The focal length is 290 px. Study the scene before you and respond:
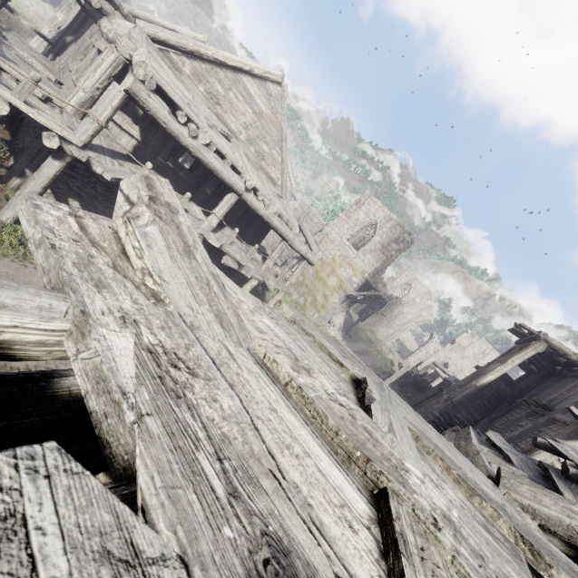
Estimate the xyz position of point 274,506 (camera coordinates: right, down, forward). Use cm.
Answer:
(-5, 72, 96)

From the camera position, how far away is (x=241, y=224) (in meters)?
17.1

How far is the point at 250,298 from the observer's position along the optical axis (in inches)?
103

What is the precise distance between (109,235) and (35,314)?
2.98 ft

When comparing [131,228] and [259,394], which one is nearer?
[259,394]

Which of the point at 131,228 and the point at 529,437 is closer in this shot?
the point at 131,228

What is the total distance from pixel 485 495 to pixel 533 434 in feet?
39.1

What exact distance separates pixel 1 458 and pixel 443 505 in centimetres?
187

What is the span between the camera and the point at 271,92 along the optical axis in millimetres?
11555

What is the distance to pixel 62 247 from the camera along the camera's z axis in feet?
4.71

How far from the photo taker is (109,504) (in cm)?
63

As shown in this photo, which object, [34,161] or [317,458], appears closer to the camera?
[317,458]

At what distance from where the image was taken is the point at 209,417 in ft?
3.61

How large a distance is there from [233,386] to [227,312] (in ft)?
1.97

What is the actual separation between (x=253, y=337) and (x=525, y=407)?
18.1 m

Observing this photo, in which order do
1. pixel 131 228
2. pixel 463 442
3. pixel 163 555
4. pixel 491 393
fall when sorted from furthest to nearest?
pixel 491 393, pixel 463 442, pixel 131 228, pixel 163 555

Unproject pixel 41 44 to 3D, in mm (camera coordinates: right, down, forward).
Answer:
(-14120, -13921, 16578)

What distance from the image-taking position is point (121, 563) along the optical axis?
0.57 metres

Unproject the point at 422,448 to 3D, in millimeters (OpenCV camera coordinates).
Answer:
(1205, 1442, 2622)

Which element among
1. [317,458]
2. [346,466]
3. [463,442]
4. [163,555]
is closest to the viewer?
[163,555]

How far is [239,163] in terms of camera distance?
35.2ft

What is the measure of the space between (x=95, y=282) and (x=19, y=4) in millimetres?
35877

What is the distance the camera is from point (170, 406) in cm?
102
